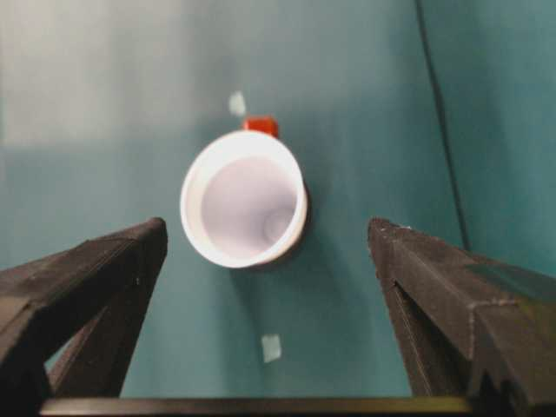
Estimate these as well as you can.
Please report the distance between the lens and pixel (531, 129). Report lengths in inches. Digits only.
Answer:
16.6
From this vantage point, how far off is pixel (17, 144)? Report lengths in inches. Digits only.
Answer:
17.0
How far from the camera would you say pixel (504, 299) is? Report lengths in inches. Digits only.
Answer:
2.7
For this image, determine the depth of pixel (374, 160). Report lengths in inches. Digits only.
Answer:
16.5
